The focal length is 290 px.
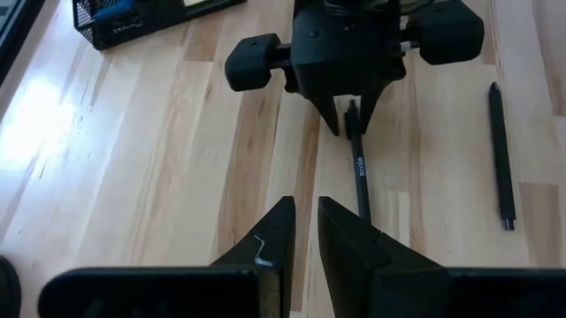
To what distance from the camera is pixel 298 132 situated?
29.4cm

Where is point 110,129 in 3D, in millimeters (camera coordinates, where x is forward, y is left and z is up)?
(321, 198, 36)

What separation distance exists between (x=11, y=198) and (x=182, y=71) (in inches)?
8.95

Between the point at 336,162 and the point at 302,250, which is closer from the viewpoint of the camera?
the point at 302,250

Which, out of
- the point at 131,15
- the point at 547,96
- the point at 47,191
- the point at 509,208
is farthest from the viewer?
the point at 131,15

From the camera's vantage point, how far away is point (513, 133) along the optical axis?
0.881 feet

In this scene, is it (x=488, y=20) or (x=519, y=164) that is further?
(x=488, y=20)

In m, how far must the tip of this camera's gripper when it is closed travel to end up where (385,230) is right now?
0.169

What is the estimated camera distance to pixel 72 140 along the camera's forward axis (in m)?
0.322

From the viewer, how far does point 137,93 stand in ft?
1.096

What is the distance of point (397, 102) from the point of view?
0.960ft

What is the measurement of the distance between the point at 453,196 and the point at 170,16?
1.239 feet

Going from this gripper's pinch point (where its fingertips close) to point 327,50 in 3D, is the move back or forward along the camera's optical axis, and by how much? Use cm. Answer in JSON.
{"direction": "forward", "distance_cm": 6.4}

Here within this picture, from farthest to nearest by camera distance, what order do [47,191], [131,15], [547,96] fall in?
[131,15], [47,191], [547,96]

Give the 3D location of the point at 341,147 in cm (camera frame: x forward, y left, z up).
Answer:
(28.3, -5.6, 1.3)

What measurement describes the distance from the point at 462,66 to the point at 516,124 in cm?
7.9

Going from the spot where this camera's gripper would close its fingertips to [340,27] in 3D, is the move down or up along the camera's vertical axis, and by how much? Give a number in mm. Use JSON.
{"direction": "up", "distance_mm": 104}

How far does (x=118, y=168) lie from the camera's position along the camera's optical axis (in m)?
0.303

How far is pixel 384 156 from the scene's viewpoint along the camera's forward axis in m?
0.275

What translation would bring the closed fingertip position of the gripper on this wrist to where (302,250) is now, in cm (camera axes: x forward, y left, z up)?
(14.5, -0.5, -6.0)

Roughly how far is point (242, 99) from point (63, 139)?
212 millimetres

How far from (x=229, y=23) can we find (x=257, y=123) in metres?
0.147

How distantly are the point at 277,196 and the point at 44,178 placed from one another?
257 millimetres

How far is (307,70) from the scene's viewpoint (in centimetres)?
17.5

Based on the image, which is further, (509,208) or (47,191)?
(47,191)

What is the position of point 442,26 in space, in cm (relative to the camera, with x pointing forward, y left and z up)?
(16.7, -9.3, 8.0)

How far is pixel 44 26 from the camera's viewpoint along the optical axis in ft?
1.273
